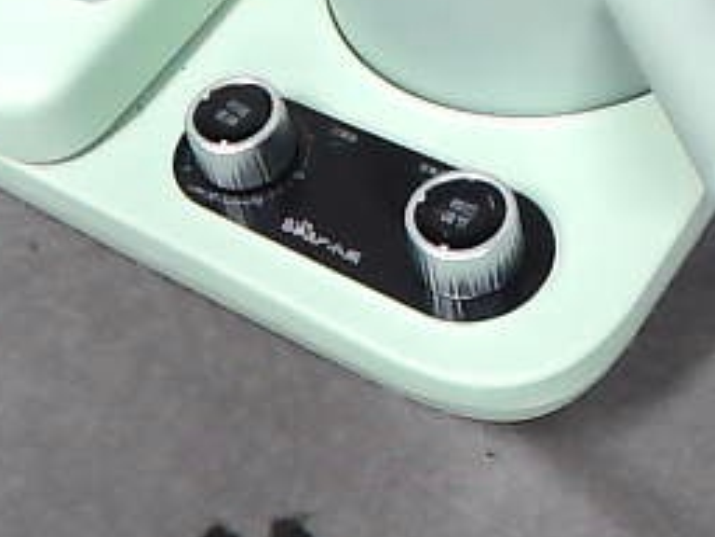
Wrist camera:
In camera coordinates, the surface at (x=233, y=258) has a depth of 39.7cm.
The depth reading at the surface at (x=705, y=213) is 39.1cm.
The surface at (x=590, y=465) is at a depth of 39.9cm.
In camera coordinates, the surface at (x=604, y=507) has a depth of 39.0cm.
